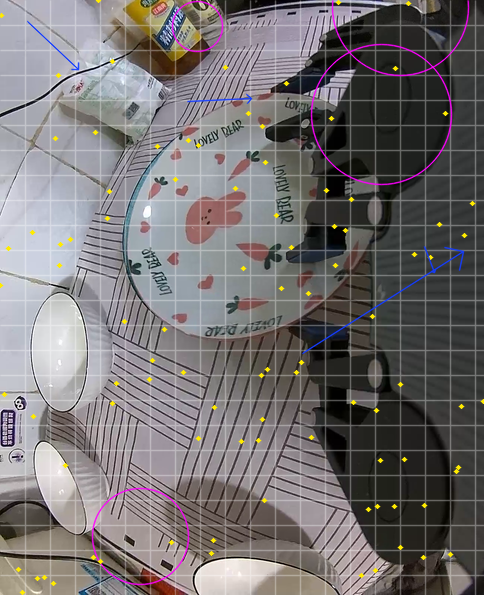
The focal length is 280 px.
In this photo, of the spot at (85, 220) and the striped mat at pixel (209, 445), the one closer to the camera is the striped mat at pixel (209, 445).
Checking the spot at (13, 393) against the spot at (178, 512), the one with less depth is the spot at (178, 512).
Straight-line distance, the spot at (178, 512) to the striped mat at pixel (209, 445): 9 centimeters.
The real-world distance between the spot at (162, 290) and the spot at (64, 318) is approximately 14 centimeters.
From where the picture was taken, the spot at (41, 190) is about 26 centimeters away.
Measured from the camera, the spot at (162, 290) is 20 centimeters away.
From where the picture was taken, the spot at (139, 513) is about 22 centimeters away.
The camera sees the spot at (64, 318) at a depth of 26 centimeters.
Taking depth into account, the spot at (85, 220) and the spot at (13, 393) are 25 centimeters apart.
